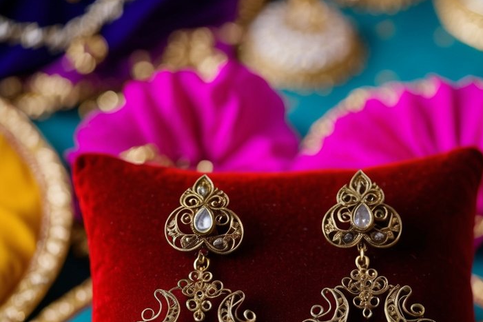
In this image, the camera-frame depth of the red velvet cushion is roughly 34.4 centimetres.
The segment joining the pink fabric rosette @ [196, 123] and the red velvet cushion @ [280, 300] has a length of 11.1 centimetres.
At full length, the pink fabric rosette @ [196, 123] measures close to 6.8 centimetres.
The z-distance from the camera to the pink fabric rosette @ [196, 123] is 43.6 centimetres.
